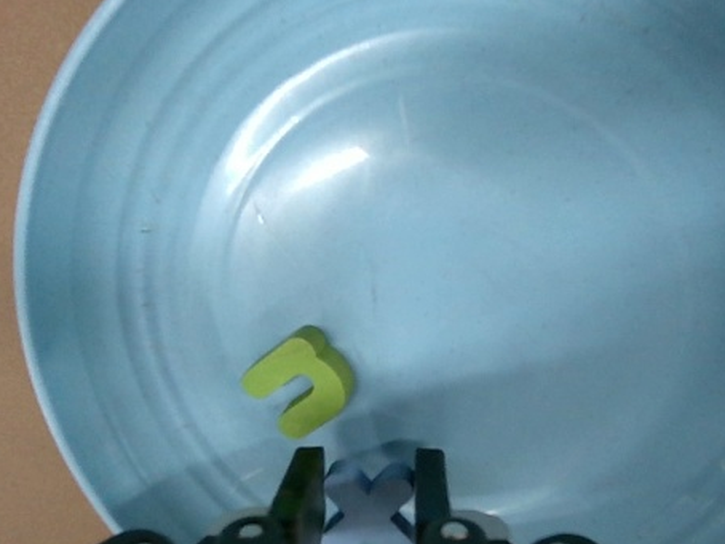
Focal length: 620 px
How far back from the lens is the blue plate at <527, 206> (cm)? 14.3 cm
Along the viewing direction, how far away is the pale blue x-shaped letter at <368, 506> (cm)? 15.2 cm
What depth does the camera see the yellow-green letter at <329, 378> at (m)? 0.156 m
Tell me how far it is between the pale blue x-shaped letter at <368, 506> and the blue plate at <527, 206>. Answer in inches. 3.2 in
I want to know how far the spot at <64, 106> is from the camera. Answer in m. 0.136 m
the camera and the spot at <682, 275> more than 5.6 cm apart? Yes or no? yes
